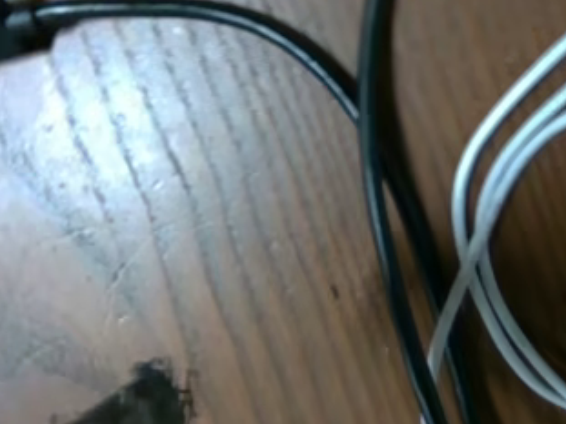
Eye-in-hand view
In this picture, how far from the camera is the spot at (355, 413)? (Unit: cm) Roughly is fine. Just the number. 16
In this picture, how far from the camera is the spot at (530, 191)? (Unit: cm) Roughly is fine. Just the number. 13
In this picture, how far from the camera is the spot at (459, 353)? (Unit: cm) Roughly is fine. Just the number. 14
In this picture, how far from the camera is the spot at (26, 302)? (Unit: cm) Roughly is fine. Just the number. 17
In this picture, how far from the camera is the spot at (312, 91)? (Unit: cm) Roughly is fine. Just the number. 14
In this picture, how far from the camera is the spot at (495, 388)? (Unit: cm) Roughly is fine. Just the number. 14
